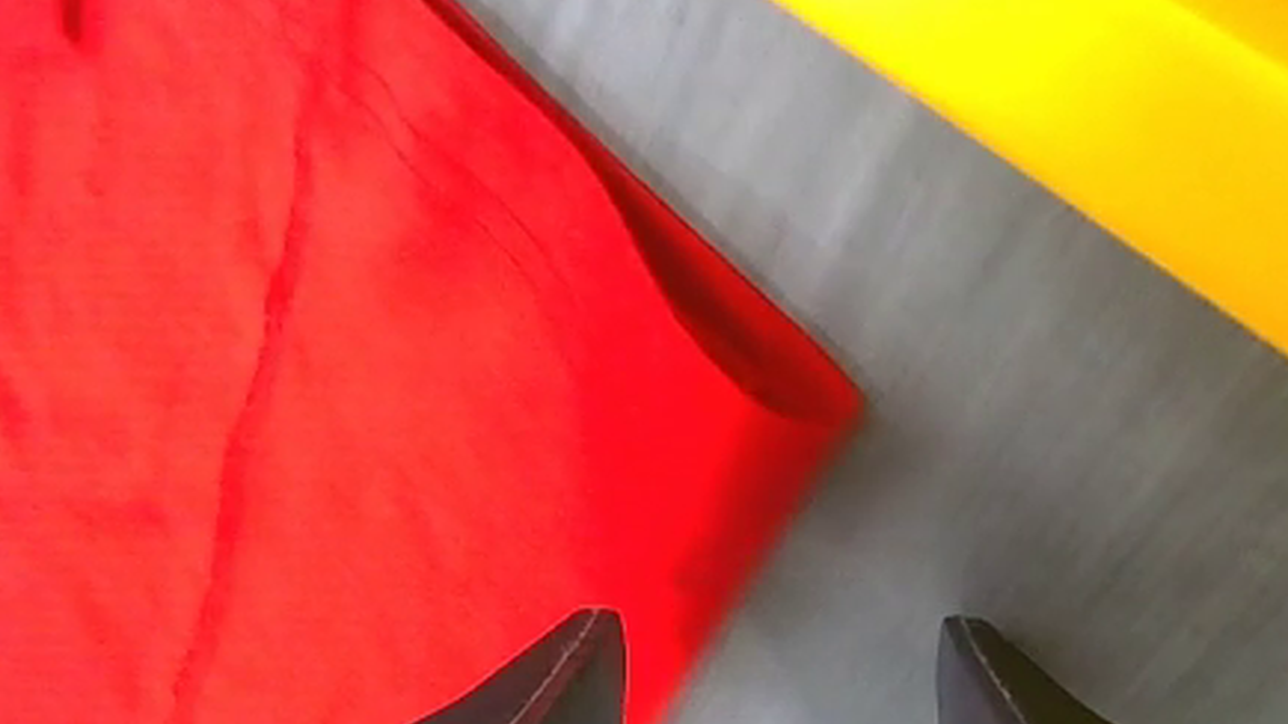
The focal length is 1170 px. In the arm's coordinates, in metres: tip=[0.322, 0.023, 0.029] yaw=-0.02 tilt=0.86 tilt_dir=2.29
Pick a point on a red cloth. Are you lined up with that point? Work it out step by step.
Red cloth: at (289, 372)
Spot straight below the gripper: (851, 615)
Offset right in the image: about -0.134 m
Offset up in the image: about 0.020 m
Image right, in the arm's axes = (cos(yaw), sin(yaw)) = (cos(-0.02), sin(-0.02)) = (1.000, -0.020)
Image up, in the arm's axes = (-sin(yaw), cos(yaw)) = (0.020, 1.000)
Move = offset right * image right + offset up * image up = -0.134 * (1.000, -0.020) + 0.020 * (0.020, 1.000) = (-0.134, 0.023) m
Target = tip + move = (0.322, 0.023) + (-0.134, 0.023) = (0.188, 0.046) m
Length of the move = sqrt((-0.134)^2 + 0.023^2) = 0.136 m
Lined up (within 0.02 m)? 0.136 >= 0.02, so no
